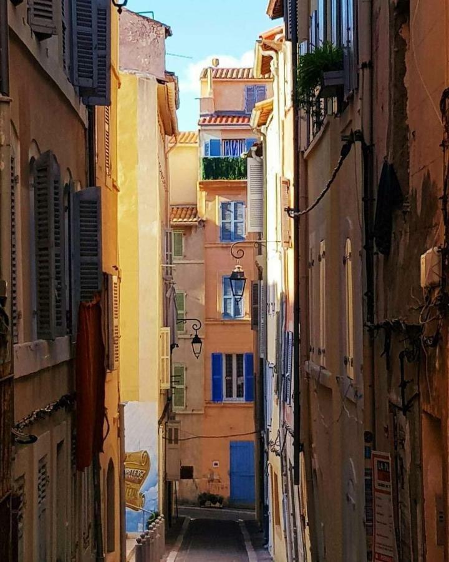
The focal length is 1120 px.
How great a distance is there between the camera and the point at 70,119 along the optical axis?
14062 millimetres

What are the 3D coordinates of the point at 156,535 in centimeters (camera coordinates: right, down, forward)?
(-140, 521, 2300)

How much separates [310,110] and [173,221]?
1171 inches

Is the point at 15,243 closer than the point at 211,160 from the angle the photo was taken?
Yes

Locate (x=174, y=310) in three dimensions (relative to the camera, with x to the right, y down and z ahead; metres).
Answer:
(-1.64, 0.97, 36.56)

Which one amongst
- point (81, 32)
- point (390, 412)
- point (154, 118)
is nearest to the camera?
point (390, 412)

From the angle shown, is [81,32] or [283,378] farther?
[283,378]

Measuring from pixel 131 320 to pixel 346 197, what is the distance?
54.8 feet

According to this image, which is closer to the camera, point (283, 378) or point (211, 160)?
point (283, 378)

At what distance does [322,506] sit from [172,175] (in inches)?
1286

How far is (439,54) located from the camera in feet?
23.7

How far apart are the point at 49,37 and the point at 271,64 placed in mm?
16063

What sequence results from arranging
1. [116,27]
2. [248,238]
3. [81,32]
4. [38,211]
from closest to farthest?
1. [38,211]
2. [81,32]
3. [116,27]
4. [248,238]

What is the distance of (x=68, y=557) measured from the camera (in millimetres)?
13305

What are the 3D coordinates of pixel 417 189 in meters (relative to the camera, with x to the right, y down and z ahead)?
(1.41, -0.67, 8.21)

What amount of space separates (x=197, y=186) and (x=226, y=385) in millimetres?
7914

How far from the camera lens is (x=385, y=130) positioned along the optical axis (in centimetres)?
970

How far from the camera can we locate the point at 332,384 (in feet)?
44.9

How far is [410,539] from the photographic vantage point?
8500mm

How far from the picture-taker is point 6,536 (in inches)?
322

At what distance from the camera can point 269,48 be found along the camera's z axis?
2588 centimetres

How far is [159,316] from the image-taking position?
96.5ft

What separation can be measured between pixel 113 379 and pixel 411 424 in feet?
39.5
